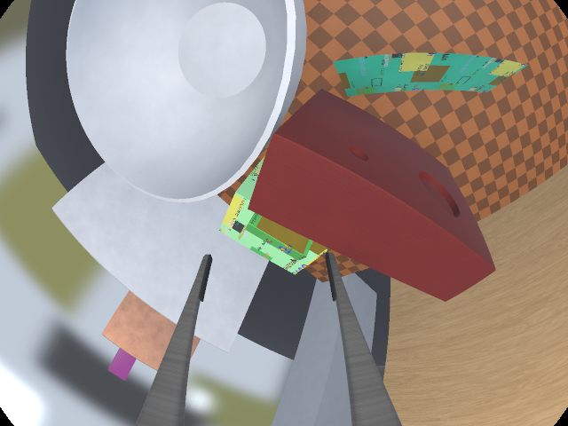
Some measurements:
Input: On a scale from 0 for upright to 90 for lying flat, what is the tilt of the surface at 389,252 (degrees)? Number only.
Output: 90
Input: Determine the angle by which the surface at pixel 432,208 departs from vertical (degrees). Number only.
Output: 0
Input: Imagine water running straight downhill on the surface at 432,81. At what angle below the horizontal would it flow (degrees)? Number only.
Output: 62
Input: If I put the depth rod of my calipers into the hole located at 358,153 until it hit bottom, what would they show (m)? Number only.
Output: 0.004
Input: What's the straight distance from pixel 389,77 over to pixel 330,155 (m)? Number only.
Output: 0.113
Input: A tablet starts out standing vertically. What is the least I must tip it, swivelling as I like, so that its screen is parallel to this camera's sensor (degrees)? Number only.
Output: 45
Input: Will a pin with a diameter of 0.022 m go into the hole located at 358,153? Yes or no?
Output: No.
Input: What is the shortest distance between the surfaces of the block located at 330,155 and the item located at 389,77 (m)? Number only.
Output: 0.005
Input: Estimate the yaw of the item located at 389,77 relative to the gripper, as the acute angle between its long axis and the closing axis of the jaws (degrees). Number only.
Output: 17
